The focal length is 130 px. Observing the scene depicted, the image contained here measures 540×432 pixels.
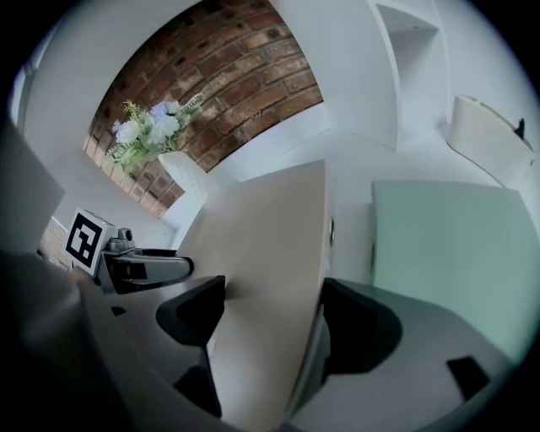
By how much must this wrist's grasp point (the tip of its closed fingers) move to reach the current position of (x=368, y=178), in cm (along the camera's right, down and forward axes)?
(16.1, -11.5, 6.6)

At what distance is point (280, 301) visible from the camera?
0.239ft

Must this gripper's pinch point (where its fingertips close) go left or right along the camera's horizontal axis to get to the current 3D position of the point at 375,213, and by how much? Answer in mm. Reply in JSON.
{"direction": "right", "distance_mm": 107}

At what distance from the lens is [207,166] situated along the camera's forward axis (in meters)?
0.402

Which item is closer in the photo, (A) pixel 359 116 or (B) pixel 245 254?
(B) pixel 245 254

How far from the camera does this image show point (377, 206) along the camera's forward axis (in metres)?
0.105

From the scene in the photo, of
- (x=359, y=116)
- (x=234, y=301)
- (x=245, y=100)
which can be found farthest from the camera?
(x=245, y=100)

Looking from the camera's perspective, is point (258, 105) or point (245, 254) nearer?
point (245, 254)

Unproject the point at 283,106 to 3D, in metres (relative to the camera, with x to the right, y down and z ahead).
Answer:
(0.033, -0.341, 0.322)

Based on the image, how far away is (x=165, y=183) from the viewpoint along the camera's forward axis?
396 mm

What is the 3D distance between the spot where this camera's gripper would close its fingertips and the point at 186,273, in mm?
101

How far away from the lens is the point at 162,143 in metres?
0.184

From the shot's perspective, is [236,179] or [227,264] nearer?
[227,264]

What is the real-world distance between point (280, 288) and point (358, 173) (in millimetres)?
216

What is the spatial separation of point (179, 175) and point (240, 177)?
0.177 meters

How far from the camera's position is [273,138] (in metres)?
0.323

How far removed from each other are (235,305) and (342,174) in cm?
24.2

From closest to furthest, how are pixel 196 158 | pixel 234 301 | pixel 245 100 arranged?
pixel 234 301 < pixel 245 100 < pixel 196 158

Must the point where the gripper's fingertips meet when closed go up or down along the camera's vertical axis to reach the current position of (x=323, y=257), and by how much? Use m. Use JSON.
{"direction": "up", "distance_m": 0.026}

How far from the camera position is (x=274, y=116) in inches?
13.39

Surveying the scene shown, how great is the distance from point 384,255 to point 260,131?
0.436 metres

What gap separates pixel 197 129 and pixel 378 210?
18.69 inches

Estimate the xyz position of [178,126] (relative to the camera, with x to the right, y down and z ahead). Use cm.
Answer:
(-18.1, -17.5, 18.2)

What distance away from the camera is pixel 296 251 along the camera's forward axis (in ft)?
0.285

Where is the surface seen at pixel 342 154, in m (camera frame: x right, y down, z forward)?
(0.147, -0.128, 0.229)

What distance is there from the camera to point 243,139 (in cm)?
37.0

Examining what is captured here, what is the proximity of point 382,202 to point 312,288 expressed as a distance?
109 millimetres
